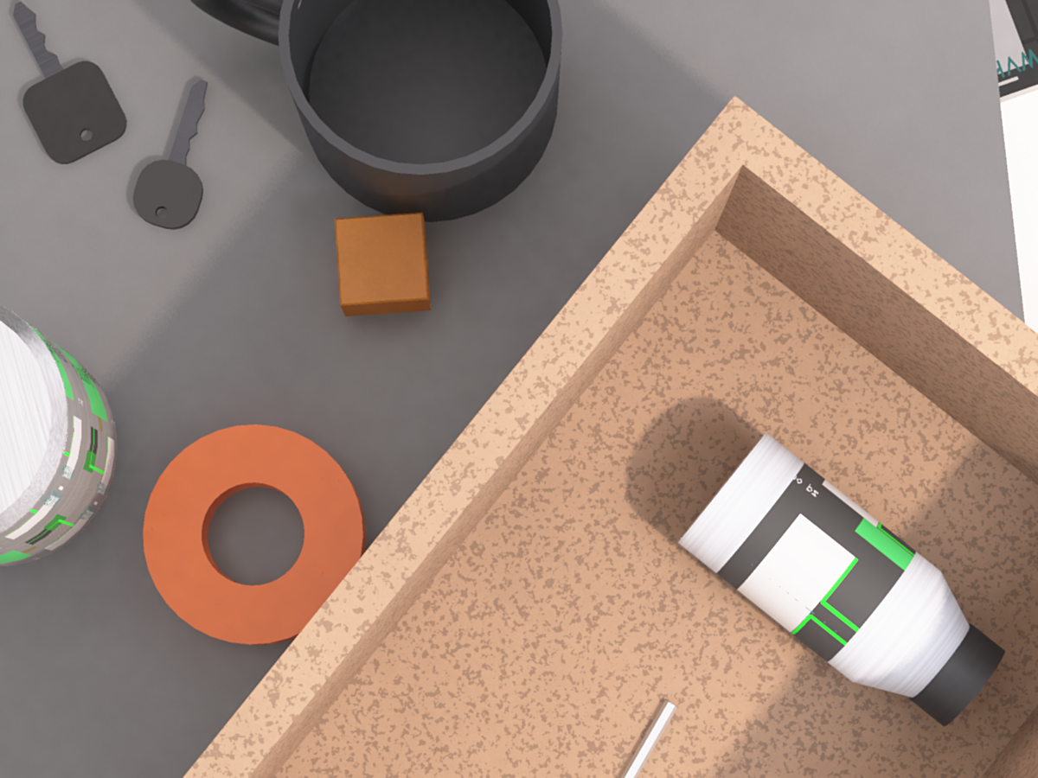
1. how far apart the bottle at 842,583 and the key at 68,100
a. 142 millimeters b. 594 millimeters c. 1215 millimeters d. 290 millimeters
d
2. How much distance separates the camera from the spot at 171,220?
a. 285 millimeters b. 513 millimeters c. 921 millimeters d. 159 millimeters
c
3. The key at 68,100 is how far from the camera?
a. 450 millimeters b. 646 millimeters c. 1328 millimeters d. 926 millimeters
d
